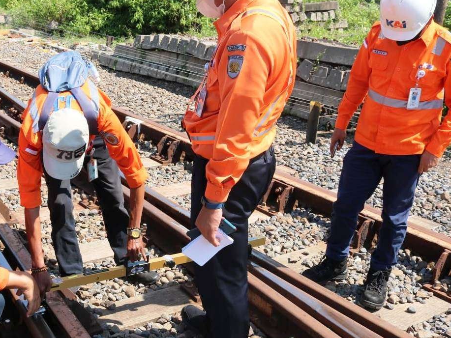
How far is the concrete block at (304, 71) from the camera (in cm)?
905.5
